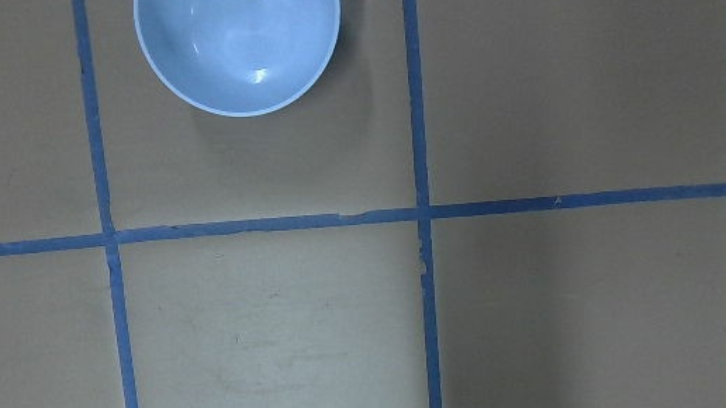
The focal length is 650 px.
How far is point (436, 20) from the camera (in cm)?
47.9
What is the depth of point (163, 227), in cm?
50.1
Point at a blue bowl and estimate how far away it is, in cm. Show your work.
Position in the image: (235, 34)
Edge pixels: (138, 38), (336, 38)
Size in the image = 336 - 138 = 198 px
Physical size ≈ 13.0 cm
Depth = focal length × physical size / size in the image = 650 × 13.0 / 198 = 42.7 cm
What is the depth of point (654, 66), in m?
0.48
